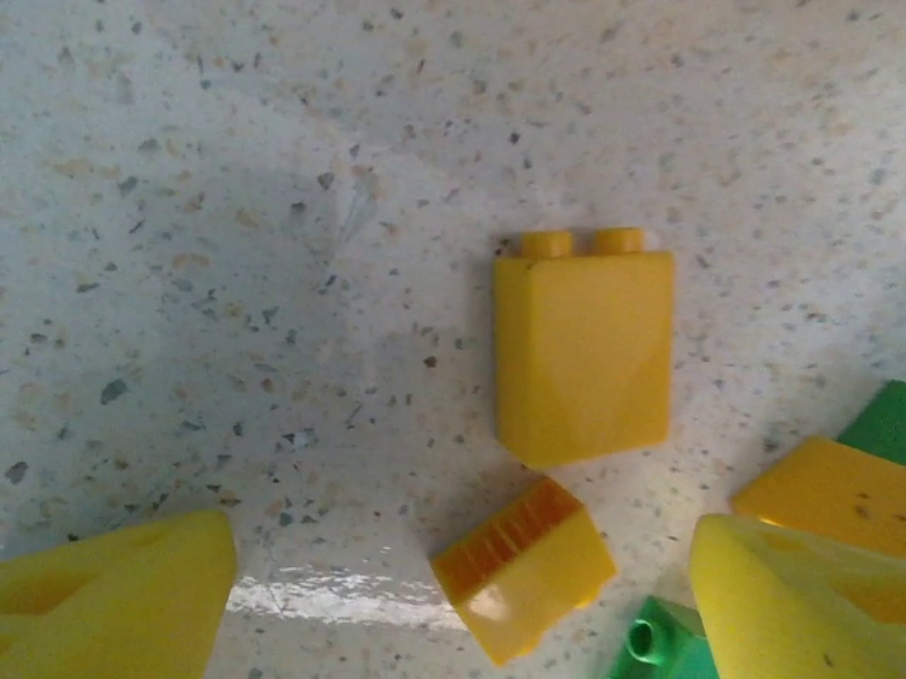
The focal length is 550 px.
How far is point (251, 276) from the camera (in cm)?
9.3
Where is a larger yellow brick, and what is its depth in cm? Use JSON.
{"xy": [582, 354], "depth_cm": 10.0}
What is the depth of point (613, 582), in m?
0.13
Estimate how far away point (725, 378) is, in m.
0.13
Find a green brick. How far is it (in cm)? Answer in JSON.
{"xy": [654, 648], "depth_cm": 12.5}
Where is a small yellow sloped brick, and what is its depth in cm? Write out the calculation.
Location: (524, 565)
Edges: (461, 620), (592, 524)
Apparent size = sqrt((592 - 461)^2 + (620 - 524)^2) = 162 px
Real size: about 3.1 cm
Distance = focal length * real size / apparent size = 550 * 3.1 / 162 = 10.5 cm
